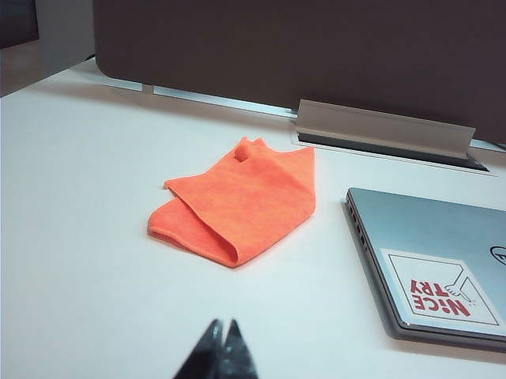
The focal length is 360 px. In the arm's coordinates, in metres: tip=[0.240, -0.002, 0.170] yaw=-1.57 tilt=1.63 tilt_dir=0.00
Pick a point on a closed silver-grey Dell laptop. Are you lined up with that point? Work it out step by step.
Closed silver-grey Dell laptop: pixel (431, 261)
Spot straight below the gripper: below the image
Offset right in the image ≈ 0.201 m
Offset up in the image ≈ 0.230 m
Image right, in the arm's axes = (cos(yaw), sin(yaw)) = (cos(-1.57), sin(-1.57)) = (0.001, -1.000)
Image up, in the arm's axes = (-sin(yaw), cos(yaw)) = (1.000, 0.001)
Move = offset right × image right + offset up × image up = 0.201 × (0.001, -1.000) + 0.230 × (1.000, 0.001) = (0.230, -0.201) m
Goal = tip + move = (0.240, -0.002) + (0.230, -0.201) = (0.470, -0.203) m
Length of the move = √(0.230² + (-0.201)²) = 0.305 m
Lined up (within 0.02 m)? 0.305 ≥ 0.02, so no
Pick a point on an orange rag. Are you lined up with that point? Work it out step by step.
Orange rag: pixel (238, 204)
Spot straight below the gripper: below the image
Offset right in the image ≈ 0.001 m
Offset up in the image ≈ 0.308 m
Image right, in the arm's axes = (cos(yaw), sin(yaw)) = (cos(-1.57), sin(-1.57)) = (0.001, -1.000)
Image up, in the arm's axes = (-sin(yaw), cos(yaw)) = (1.000, 0.001)
Move = offset right × image right + offset up × image up = 0.001 × (0.001, -1.000) + 0.308 × (1.000, 0.001) = (0.308, -0.001) m
Goal = tip + move = (0.240, -0.002) + (0.308, -0.001) = (0.548, -0.003) m
Length of the move = √(0.308² + (-0.001)²) = 0.308 m
Lined up (within 0.02 m)? 0.308 ≥ 0.02, so no
